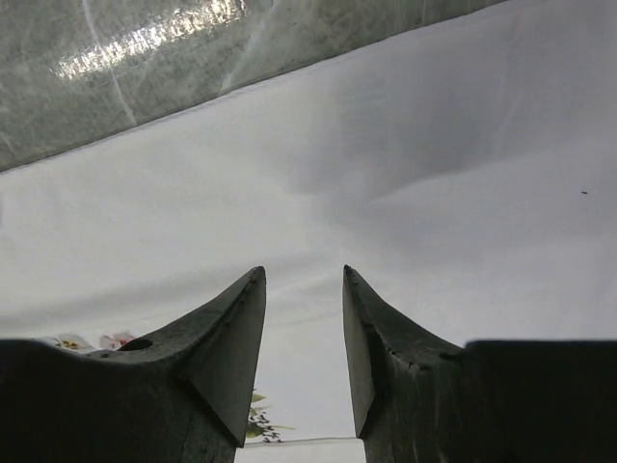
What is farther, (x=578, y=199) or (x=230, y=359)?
(x=578, y=199)

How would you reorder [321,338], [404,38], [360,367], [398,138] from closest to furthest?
[360,367] → [404,38] → [398,138] → [321,338]

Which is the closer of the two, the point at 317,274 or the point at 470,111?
the point at 470,111

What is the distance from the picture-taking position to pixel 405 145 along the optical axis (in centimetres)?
16.1

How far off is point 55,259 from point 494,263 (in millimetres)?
239

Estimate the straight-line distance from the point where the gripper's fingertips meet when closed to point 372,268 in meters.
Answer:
0.063

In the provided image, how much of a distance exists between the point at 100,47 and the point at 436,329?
218 mm

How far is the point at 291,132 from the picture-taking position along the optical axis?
6.36 inches

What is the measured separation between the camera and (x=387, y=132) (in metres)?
0.159

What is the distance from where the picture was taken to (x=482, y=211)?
0.584 ft

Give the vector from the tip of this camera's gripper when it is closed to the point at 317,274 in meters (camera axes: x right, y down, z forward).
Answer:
(0.006, 0.006, 0.057)

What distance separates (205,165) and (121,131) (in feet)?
0.126

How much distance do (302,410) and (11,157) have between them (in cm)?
24.2

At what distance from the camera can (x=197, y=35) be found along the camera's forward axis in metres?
0.142

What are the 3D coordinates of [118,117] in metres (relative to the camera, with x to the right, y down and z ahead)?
(-0.085, -0.048, 0.162)

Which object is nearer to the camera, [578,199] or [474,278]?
[578,199]

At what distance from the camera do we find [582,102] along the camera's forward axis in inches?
5.80

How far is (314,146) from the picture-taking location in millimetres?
164

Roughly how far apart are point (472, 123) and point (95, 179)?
0.173 metres

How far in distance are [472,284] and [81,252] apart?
8.43 inches

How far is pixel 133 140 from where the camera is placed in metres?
0.168

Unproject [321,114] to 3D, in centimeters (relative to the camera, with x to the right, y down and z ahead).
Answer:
(0.2, -4.7, 15.6)

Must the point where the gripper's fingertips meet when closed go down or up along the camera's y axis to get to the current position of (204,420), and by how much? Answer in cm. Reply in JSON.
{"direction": "down", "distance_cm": 1.9}

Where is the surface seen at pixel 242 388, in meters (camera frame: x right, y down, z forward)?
(-0.021, 0.045, 0.108)

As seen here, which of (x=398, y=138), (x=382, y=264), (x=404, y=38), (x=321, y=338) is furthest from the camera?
(x=321, y=338)

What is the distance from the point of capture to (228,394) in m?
0.092

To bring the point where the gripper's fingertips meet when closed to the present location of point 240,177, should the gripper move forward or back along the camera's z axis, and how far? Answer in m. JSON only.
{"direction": "forward", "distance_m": 0.026}
